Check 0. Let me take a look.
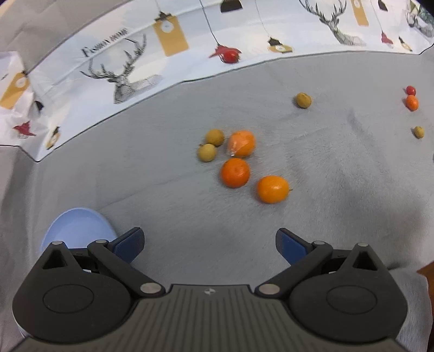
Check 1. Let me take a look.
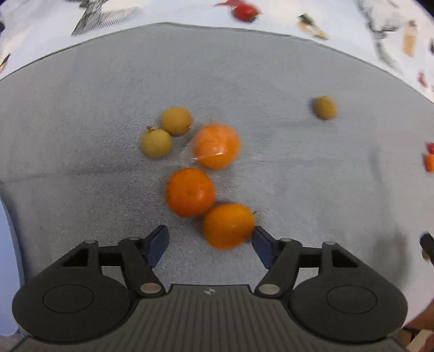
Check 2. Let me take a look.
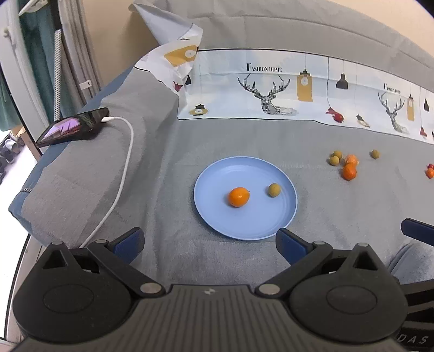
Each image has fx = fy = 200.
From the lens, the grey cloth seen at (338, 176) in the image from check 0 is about 9.2 inches away.
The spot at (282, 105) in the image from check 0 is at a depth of 11.8 inches.
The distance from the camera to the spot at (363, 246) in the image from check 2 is 3.0 inches.
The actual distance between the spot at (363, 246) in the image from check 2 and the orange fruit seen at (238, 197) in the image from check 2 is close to 10.9 inches.
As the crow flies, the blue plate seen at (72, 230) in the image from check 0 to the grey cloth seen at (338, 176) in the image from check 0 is 15.8 inches.
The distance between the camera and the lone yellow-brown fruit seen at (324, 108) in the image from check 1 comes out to 7.3 inches.
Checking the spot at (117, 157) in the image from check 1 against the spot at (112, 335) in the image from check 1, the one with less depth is the spot at (112, 335) in the image from check 1.
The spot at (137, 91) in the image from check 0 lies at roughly 14.9 inches from the camera.
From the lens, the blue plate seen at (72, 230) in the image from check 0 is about 10.2 inches away.
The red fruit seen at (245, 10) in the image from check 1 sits 8.1 inches from the camera.
